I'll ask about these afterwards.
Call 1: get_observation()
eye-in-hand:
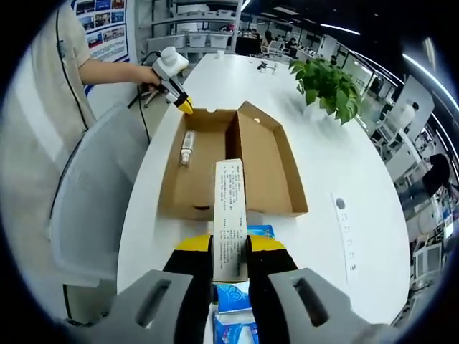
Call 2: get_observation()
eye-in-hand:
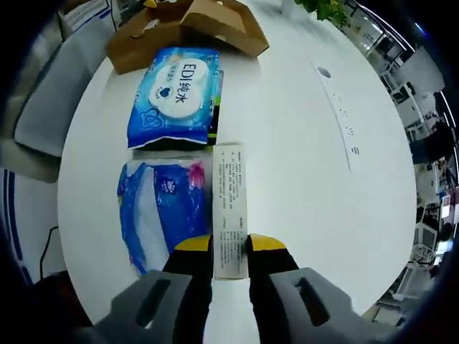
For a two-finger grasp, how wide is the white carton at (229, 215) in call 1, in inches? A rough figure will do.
Around 1 inch, I'd say.

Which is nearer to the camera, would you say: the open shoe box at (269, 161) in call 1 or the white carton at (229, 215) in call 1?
The white carton, by the look of it.

